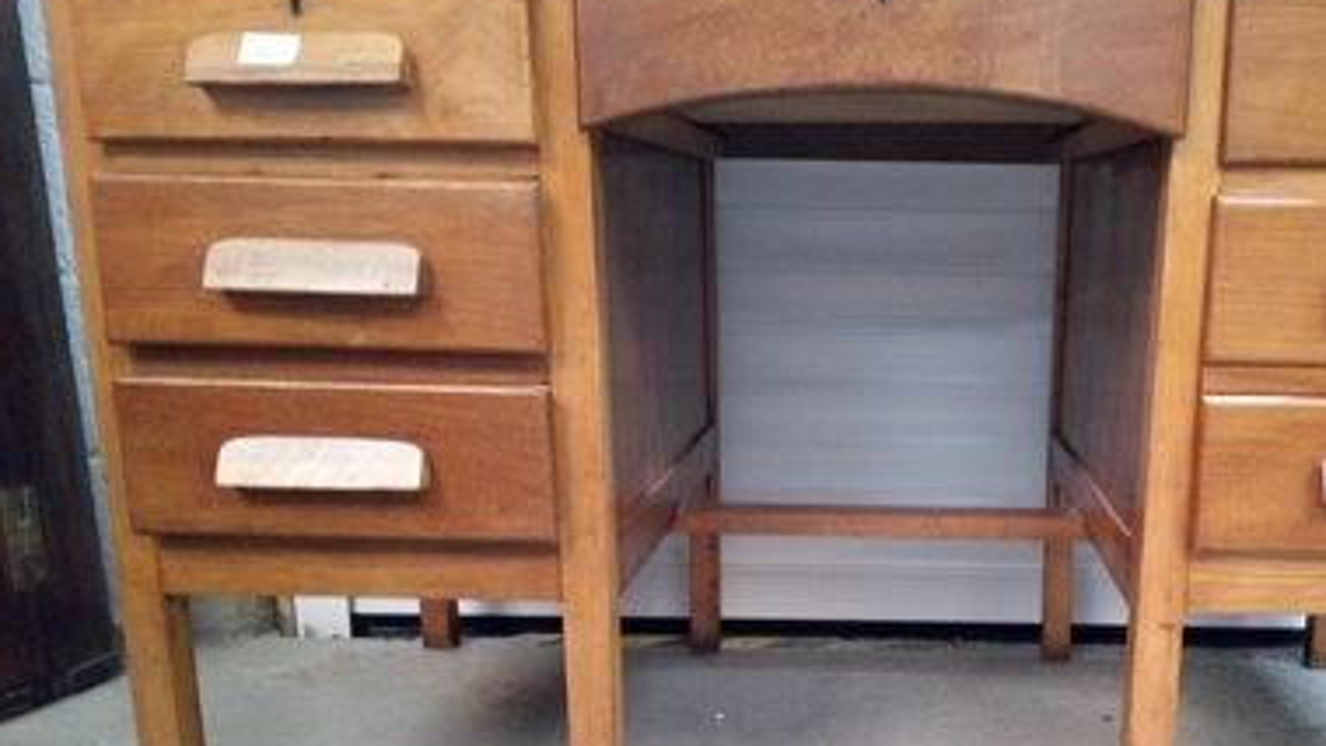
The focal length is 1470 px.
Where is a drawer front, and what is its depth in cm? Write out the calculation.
Position in the image: (890, 26)
Opposite edges: (582, 19), (1184, 26)
Apparent span = √((1184 - 582)² + (26 - 19)²) = 602 px
True span ≈ 46.6 cm
Depth = focal length × true span / apparent span = 1470 × 46.6 / 602 = 113.8 cm
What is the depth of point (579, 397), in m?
1.210
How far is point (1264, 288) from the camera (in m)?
1.165
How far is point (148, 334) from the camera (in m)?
1.191
